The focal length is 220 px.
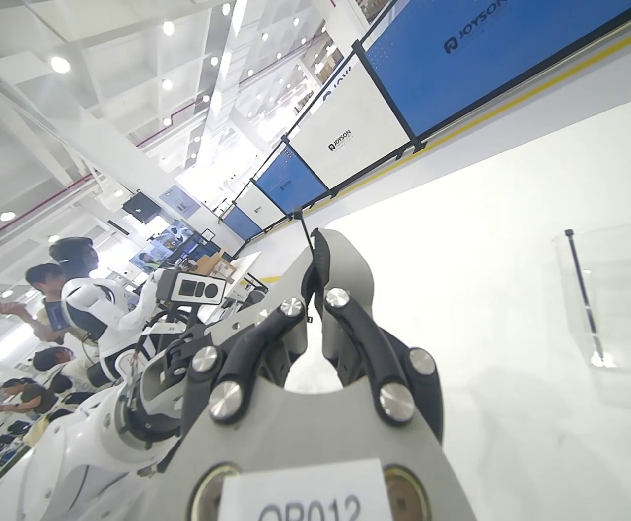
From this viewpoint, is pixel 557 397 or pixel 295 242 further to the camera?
pixel 295 242

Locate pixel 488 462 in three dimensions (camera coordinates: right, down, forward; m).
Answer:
(0.115, 0.157, 0.158)

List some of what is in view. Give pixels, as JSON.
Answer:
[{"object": "thin black plastic zip tie", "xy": [303, 228]}]

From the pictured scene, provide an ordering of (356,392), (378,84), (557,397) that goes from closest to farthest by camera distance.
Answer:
(356,392)
(557,397)
(378,84)

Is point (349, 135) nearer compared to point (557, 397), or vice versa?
point (557, 397)

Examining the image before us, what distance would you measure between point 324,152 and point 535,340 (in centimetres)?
306.0

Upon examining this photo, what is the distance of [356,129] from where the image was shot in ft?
8.29

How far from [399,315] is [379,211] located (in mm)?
303

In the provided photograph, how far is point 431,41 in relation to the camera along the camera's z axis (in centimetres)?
170.2

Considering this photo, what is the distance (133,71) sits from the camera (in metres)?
3.16

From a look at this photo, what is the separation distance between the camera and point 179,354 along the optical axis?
0.17m

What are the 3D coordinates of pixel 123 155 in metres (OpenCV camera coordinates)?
(-2.918, -1.274, 3.108)

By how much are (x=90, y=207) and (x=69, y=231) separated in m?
0.62

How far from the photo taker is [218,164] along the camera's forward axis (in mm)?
5299

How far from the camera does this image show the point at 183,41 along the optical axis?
329.3 centimetres

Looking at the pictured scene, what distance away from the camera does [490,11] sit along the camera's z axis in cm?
147.4

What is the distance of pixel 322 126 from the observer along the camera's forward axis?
267.8 centimetres

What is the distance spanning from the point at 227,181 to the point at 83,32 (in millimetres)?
3250
